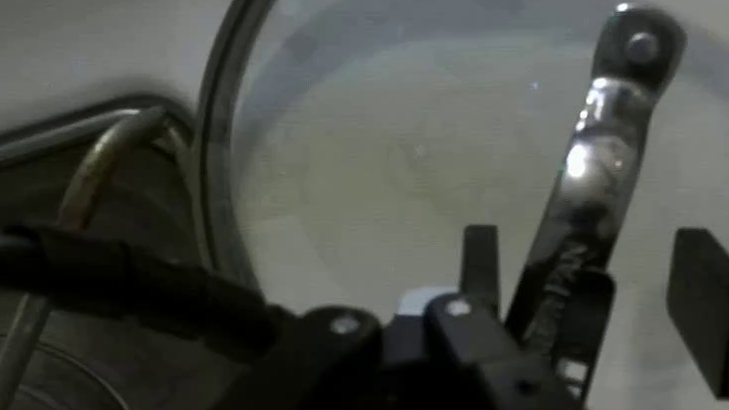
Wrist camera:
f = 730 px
So which is further, the surface at x=351, y=331 or the surface at x=493, y=113? Answer in a sentence.
That's the surface at x=493, y=113.
So which is further, the surface at x=562, y=96 or the surface at x=0, y=201? Answer in a sentence.
That's the surface at x=0, y=201.
Estimate, in the real 3D scene, the distance from the surface at x=562, y=96 to the surface at x=351, y=331. Answer in a sentence.
That's roughly 12.0 centimeters.
I'd like to know the distance between the surface at x=490, y=39 and the surface at x=0, y=201. Tell me briefly.
About 15.8 centimeters.
In three-dimensional space, how far apart are the surface at x=493, y=113 and the surface at x=649, y=300? Tell me briefly.
About 7.6 centimeters, straight-line.
If I'm looking through this camera, how far away is the surface at x=649, y=300? Tell me briefly.
Roughly 21.7 centimeters from the viewpoint.
The surface at x=490, y=39 is less than 10 centimeters from camera, true?
no
